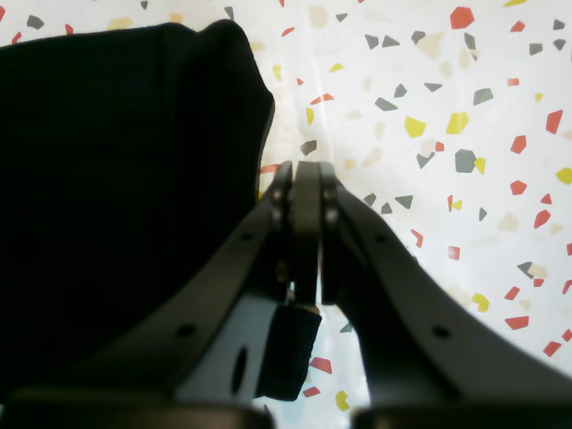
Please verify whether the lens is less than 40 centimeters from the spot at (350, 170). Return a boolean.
true
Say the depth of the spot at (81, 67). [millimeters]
190 millimeters
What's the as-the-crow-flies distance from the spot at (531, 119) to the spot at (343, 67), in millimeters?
115 millimeters
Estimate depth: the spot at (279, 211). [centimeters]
9.6 centimeters
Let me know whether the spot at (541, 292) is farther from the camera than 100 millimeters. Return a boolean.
true
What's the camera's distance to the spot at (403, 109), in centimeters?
18.6 centimeters
